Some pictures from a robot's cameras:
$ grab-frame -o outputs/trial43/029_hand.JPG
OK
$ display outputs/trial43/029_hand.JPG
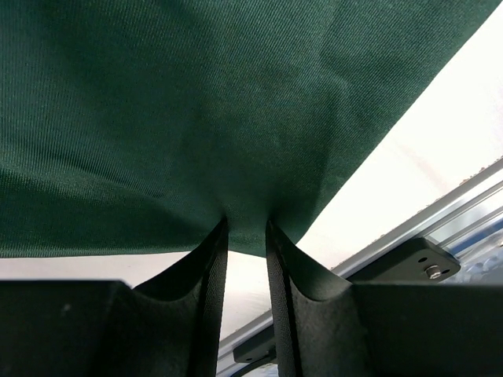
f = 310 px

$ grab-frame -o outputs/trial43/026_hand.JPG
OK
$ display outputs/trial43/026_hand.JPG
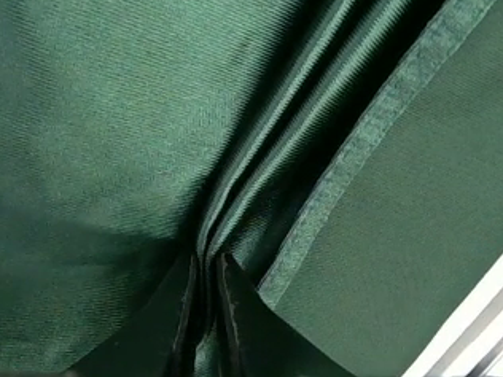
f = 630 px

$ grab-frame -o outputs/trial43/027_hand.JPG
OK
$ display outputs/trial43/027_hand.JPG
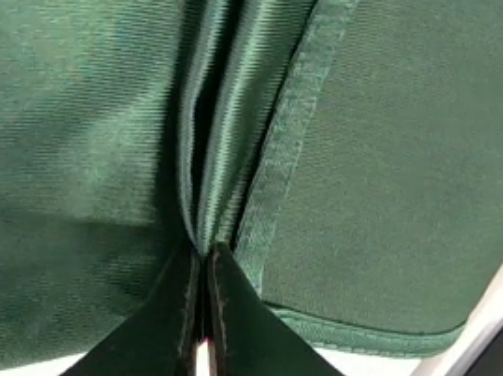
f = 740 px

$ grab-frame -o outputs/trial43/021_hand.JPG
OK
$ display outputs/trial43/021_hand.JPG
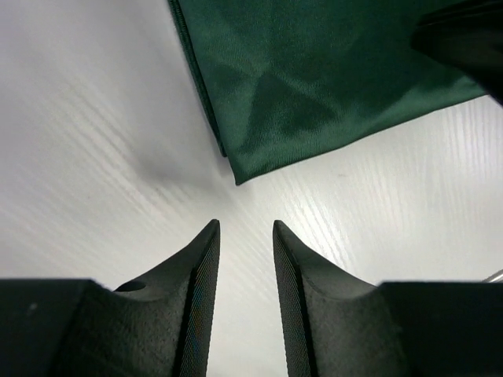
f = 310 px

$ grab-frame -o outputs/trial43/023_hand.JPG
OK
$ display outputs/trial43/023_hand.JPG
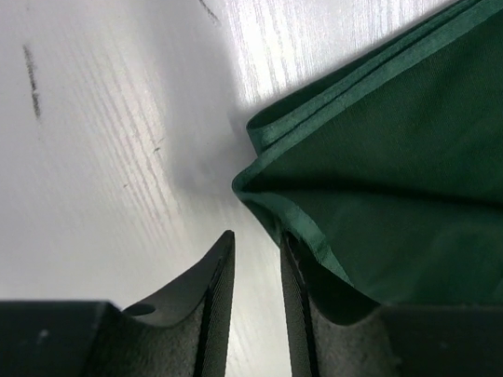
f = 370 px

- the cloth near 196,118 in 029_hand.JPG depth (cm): 10.4
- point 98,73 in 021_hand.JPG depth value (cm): 12.1
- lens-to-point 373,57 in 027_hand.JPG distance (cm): 13.5
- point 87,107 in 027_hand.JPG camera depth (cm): 12.5
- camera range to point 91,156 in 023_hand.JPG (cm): 14.3
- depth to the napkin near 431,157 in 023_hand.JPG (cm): 16.4
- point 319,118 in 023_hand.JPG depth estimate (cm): 14.4
